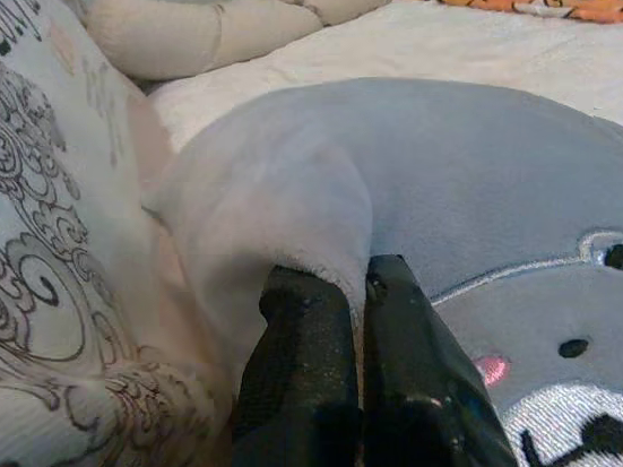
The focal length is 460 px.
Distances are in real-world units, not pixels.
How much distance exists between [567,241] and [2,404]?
137 mm

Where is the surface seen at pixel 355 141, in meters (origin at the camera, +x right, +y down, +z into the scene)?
(0.012, -0.026, 0.131)

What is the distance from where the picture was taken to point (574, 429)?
8.6 centimetres

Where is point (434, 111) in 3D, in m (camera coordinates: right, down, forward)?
(0.040, -0.039, 0.150)

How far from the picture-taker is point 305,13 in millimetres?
1095

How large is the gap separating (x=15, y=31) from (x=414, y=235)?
1.314 feet

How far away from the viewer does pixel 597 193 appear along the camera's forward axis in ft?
0.426

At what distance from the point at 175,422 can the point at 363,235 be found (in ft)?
0.425

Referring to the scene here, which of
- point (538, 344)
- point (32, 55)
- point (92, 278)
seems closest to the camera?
point (538, 344)

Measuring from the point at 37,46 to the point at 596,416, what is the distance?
48.4 centimetres

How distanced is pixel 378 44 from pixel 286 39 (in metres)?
0.241

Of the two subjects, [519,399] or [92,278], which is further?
[92,278]

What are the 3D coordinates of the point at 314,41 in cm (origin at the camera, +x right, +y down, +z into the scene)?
(0.7, -43.1, 104.3)

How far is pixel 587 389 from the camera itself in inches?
3.53

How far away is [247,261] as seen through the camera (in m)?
0.097

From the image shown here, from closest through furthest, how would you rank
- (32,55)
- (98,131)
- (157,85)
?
(32,55) < (98,131) < (157,85)

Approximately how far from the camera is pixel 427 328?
2.69 inches

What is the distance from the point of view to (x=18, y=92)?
0.888 feet

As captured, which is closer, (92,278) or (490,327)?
(490,327)

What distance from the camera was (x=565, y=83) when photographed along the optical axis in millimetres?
652

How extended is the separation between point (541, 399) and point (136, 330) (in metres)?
0.201

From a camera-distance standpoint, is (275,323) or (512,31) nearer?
(275,323)

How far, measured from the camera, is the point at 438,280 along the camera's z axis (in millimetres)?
108
